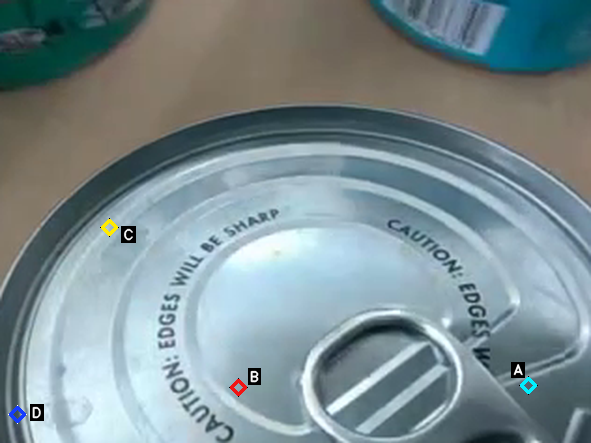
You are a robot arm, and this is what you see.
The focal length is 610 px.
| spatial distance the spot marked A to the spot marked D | 67mm |
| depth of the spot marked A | 83mm |
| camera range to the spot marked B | 78mm |
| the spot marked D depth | 74mm |
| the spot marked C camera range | 88mm |
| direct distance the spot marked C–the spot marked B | 31mm |
